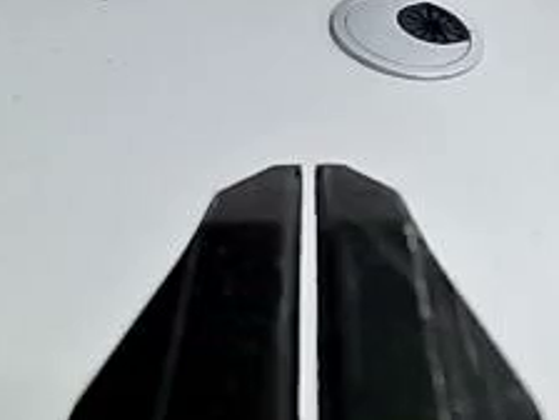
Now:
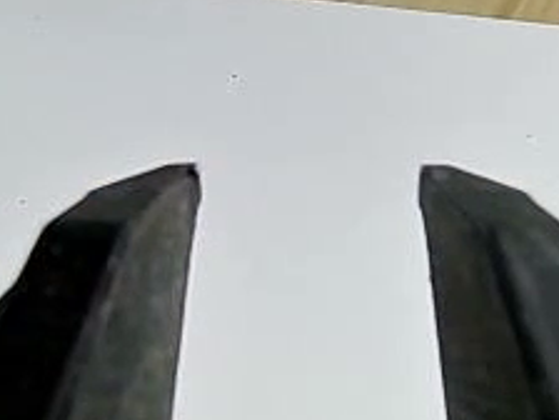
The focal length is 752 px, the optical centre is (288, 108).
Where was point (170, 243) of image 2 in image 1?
on the gripper
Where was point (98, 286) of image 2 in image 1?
on the gripper
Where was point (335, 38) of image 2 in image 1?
out of view
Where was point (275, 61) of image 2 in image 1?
out of view
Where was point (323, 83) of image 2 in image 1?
out of view
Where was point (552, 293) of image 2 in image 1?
on the gripper
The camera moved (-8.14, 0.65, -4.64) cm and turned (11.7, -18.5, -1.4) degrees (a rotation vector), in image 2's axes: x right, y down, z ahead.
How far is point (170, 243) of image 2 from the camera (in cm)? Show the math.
In image 1: it moves with the camera, so can't triangulate
Depth ≈ 8.5 cm
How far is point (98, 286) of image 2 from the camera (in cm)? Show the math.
In image 1: it moves with the camera, so can't triangulate
Depth ≈ 6.8 cm
